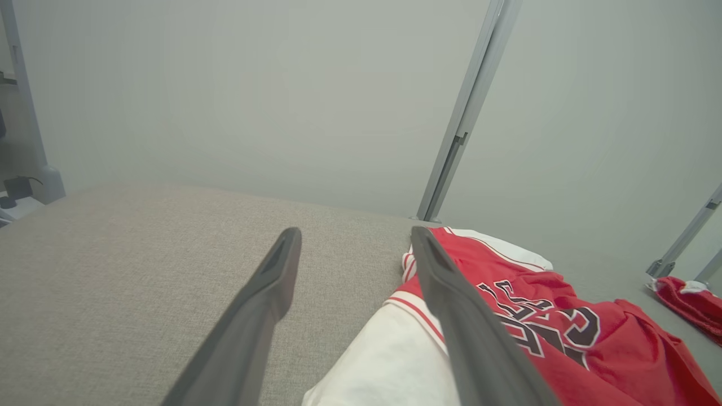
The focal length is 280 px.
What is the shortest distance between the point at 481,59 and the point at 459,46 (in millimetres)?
67

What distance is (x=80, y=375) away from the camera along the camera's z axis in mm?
173

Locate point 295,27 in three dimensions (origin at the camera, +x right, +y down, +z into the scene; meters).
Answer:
(-0.136, -0.396, 0.573)

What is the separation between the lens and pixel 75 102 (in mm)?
588

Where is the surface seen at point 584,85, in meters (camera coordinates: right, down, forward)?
(0.581, -0.339, 0.697)

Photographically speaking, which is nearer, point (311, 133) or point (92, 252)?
point (92, 252)

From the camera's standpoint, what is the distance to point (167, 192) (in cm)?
41.4

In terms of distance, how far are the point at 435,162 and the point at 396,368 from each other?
0.644m

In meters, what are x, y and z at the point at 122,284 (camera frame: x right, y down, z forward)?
(-0.214, 0.062, 0.241)

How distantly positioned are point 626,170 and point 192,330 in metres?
1.153

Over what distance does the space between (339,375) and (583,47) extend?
898mm

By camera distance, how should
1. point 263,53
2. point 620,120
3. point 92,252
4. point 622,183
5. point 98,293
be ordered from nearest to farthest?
point 98,293, point 92,252, point 263,53, point 620,120, point 622,183

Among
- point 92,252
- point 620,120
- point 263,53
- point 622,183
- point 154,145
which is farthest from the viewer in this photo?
point 622,183

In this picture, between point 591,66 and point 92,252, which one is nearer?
point 92,252

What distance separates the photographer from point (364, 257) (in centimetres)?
34.7

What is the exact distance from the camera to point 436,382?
196mm

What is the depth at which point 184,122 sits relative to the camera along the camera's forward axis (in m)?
0.638

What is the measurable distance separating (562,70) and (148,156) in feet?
3.448

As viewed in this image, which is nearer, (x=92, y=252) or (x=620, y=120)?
(x=92, y=252)

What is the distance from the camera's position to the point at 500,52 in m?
0.650

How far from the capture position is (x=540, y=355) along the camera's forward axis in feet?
0.746

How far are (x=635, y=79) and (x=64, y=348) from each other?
116.3cm

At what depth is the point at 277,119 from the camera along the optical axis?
659 mm
